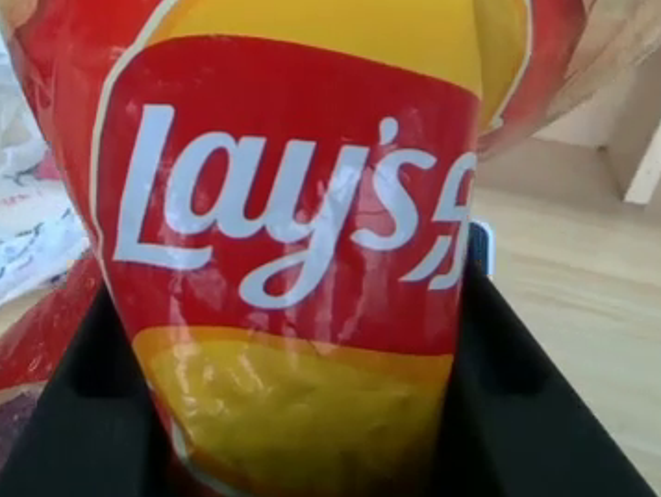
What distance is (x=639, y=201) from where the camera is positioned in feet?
1.788

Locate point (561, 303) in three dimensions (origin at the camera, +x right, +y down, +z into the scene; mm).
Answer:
(149, 36, 425)

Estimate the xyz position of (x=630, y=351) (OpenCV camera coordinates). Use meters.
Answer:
(0.177, 0.062, 0.395)

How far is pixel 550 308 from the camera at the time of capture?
41.7 cm

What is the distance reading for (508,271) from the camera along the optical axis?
1.465ft

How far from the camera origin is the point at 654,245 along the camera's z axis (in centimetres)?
49.4

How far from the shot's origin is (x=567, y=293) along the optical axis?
433mm

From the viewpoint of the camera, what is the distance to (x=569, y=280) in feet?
1.460

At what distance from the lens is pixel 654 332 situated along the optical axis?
1.352ft

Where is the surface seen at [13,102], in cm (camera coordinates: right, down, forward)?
(-28.0, -12.9, 50.0)

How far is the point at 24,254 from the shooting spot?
1.130ft

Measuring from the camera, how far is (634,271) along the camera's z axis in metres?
0.464
